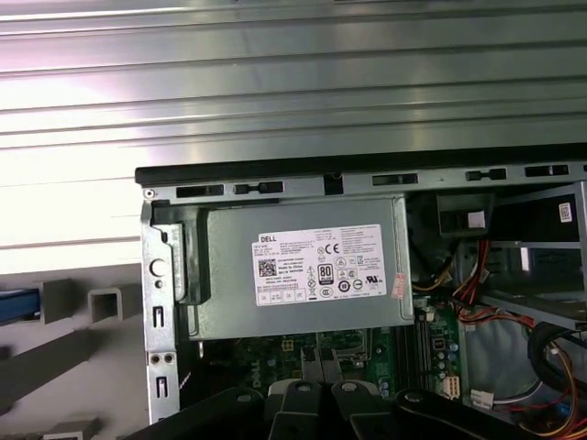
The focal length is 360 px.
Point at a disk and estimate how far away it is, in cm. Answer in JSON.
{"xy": [18, 305], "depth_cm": 30.1}
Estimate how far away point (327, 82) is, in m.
0.384
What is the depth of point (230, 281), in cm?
21.3
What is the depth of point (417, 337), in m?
0.350
